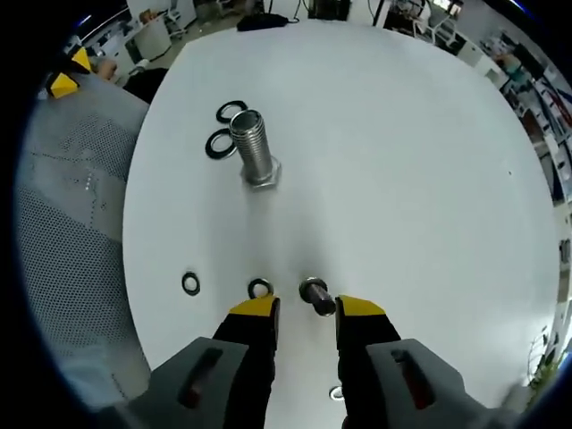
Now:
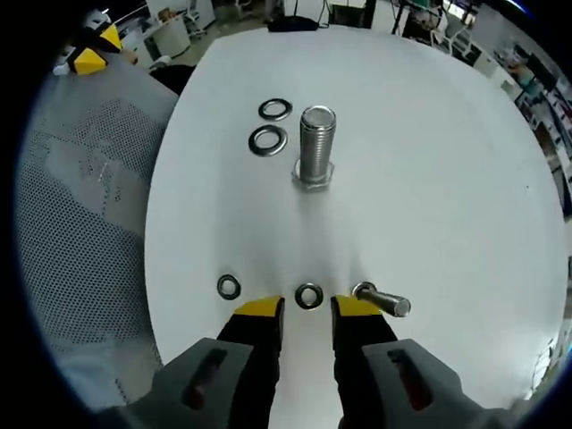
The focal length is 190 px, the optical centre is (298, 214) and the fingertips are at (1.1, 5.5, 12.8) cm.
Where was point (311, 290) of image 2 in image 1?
[262, 285]
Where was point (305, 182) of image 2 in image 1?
[251, 182]
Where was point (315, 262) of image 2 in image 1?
[267, 259]
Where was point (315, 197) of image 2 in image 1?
[262, 197]
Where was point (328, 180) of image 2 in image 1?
[274, 178]
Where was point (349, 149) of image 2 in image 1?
[310, 145]
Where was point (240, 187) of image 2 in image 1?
[197, 191]
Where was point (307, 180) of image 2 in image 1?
[254, 180]
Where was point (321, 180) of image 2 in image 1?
[266, 180]
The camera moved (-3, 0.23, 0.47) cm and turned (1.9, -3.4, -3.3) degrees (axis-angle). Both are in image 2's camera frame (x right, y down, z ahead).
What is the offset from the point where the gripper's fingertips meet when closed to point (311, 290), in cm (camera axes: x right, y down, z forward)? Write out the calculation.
Match in image 1: (262, 285)
Lens distortion: too large to triangulate
Depth ≈ 12.7 cm
Right of the camera ≈ 0.9 cm
Down from the camera ≈ 5.4 cm
From the fingertips = (right, down, depth) - fingertips = (0.9, 5.4, 12.7) - (1.1, 5.5, 12.8) = (-0.2, -0.1, -0.1) cm
Between the fingers? yes
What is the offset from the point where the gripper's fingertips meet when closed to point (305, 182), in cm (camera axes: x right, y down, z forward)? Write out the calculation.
Match in image 1: (251, 182)
Lens distortion: small
Corrected for the turn = (251, 182) rotated by (-1.9, 3.4, 3.3) degrees = (265, 187)
Disparity in x = 265 - 305 = -40 px
Pixels from centre = 265 - 298 = -33 px
Depth = (focal length · move right - pixels from centre · move ahead) / disparity = (190 · (-3) - (-33) · 0.47) / (-40) = (-570 - (-15.51)) / (-40) = -554.49 / (-40) = 13.9 cm
Right of the camera = (x - centre x) · depth / focal length = (305 - 298) · 13.9 / 190 = 0.5 cm
Down from the camera = (y - centre y) · depth / focal length = (182 - 214) · 13.9 / 190 = -2.3 cm
From the fingertips = (right, down, depth) - fingertips = (0.5, -2.3, 13.9) - (1.1, 5.5, 12.8) = (-0.6, -7.8, 1.1) cm
Between the fingers? no
